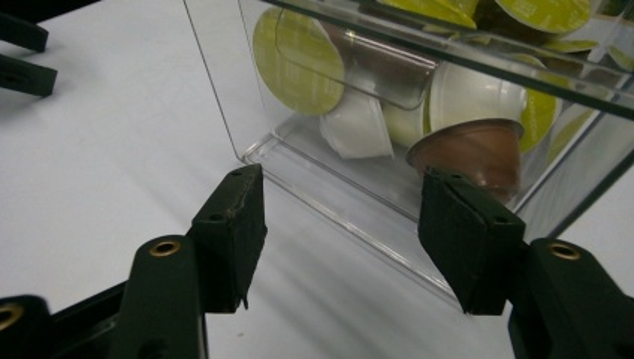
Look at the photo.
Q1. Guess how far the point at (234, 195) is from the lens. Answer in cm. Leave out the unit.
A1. 8.3

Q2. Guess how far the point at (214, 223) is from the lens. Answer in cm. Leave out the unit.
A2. 7.1

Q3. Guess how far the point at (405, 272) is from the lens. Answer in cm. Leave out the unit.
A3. 15.7

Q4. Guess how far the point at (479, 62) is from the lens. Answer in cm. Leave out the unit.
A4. 7.3

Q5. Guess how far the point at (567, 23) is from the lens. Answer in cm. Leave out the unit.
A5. 16.2

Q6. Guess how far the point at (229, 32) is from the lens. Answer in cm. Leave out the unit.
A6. 14.6

